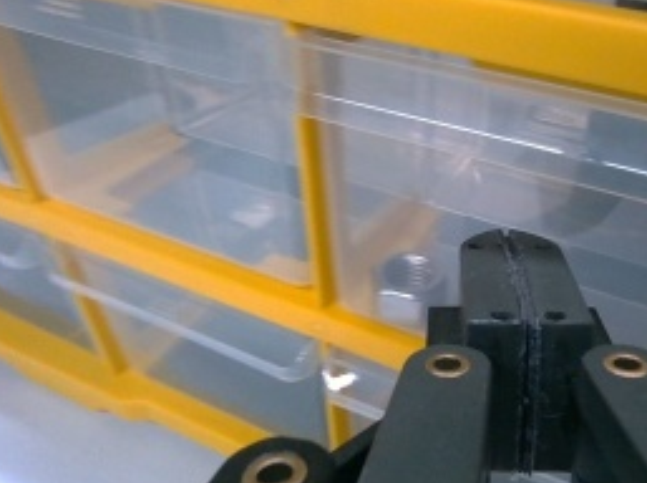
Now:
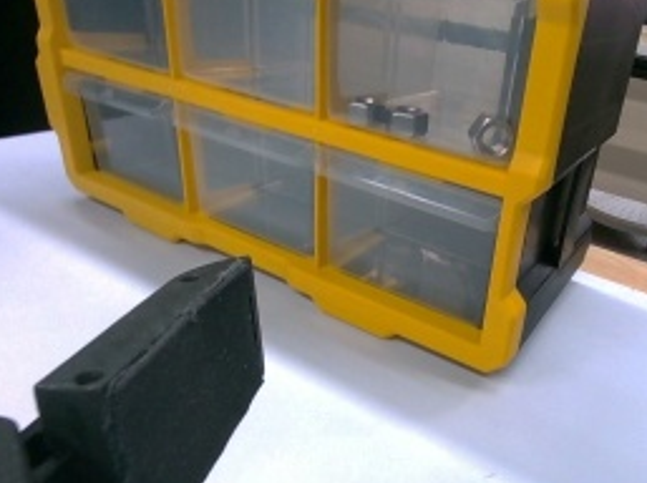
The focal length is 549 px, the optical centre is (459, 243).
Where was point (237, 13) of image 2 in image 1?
[128, 106]
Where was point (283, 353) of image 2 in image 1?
out of view
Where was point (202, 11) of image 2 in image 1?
[57, 95]
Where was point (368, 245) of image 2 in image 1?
hidden
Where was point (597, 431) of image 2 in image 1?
out of view
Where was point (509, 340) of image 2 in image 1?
out of view
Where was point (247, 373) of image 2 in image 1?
on the gripper
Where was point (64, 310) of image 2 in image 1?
out of view
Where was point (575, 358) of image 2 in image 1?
out of view
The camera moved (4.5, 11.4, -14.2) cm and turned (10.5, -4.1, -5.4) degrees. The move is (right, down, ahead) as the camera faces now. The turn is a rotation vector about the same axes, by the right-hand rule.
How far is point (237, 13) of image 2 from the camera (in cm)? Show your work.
Match in image 1: (128, 106)
Lens distortion: small
Corrected for the turn = (128, 106) rotated by (-10.5, 4.1, 5.4) degrees = (197, 186)
Shift in y = 186 - 13 = 173 px
Pixels from centre = 186 - 243 = -57 px
Depth = (focal length * move down - pixels from centre * move ahead) / shift = (549 * 11.4 - (-57) * (-14.2)) / 173 = (6258.6 - 809.4) / 173 = 5449.2 / 173 = 31.5 cm
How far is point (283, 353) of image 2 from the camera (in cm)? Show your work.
Match in image 1: out of view, so can't triangulate
Depth ~ 30.6 cm
